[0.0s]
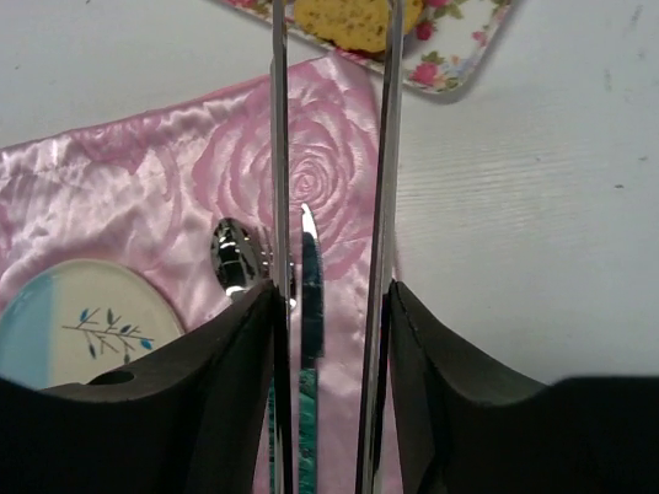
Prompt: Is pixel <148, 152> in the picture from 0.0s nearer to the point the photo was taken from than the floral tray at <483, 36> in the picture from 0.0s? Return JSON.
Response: {"result": false}

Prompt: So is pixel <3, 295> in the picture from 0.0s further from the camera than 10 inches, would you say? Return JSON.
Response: {"result": true}

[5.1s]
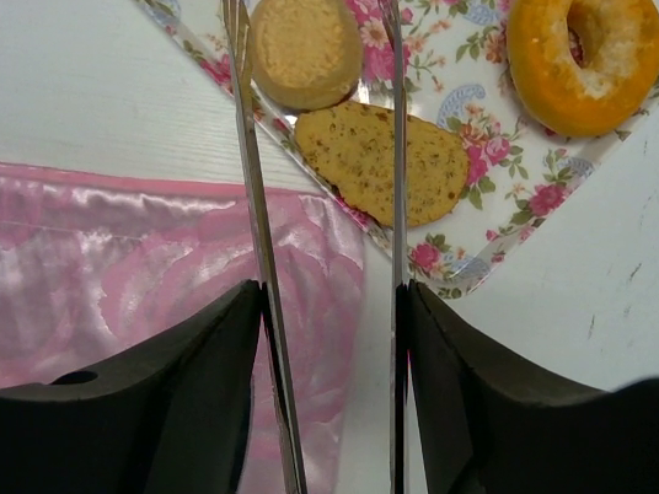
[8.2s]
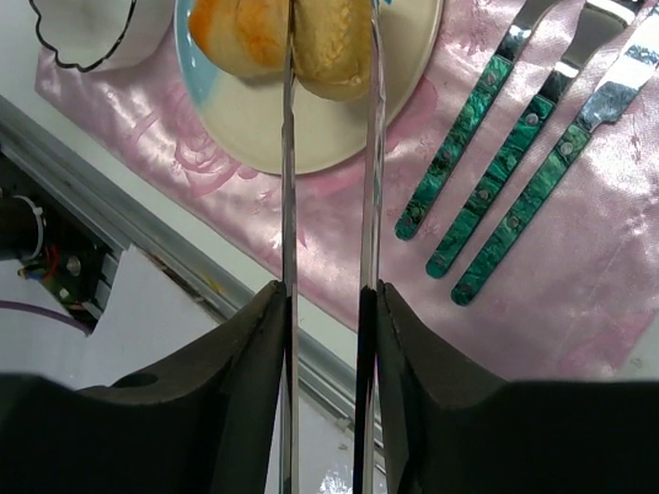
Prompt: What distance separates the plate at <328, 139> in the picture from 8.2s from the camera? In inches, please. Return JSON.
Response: {"result_in": 12.1}

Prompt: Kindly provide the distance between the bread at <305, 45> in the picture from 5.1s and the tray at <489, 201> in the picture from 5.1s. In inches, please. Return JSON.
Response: {"result_in": 5.6}

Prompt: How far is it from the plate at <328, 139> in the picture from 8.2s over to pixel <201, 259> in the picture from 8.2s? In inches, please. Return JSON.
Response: {"result_in": 6.2}

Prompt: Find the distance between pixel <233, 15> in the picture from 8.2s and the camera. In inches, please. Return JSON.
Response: {"result_in": 11.0}

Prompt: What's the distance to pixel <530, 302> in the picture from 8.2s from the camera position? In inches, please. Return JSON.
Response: {"result_in": 10.2}

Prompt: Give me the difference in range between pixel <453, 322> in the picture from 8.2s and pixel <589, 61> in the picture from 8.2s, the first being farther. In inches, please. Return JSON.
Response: {"result_in": 2.3}

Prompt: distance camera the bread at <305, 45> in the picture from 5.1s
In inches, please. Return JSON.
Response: {"result_in": 9.7}

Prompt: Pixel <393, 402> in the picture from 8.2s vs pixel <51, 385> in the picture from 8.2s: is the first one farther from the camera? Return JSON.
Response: {"result": true}

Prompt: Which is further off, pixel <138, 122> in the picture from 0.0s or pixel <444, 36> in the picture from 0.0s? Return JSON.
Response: {"result": "pixel <138, 122> in the picture from 0.0s"}

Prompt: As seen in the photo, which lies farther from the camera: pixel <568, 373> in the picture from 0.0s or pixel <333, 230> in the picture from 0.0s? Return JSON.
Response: {"result": "pixel <333, 230> in the picture from 0.0s"}

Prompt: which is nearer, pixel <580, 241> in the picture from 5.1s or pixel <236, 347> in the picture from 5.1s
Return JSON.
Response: {"result": "pixel <236, 347> in the picture from 5.1s"}

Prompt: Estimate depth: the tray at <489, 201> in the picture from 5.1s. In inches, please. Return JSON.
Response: {"result_in": 11.5}

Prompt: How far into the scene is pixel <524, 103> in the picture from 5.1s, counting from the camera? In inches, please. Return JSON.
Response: {"result_in": 10.7}

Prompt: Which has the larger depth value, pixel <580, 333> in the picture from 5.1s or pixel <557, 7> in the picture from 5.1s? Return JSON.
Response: {"result": "pixel <580, 333> in the picture from 5.1s"}

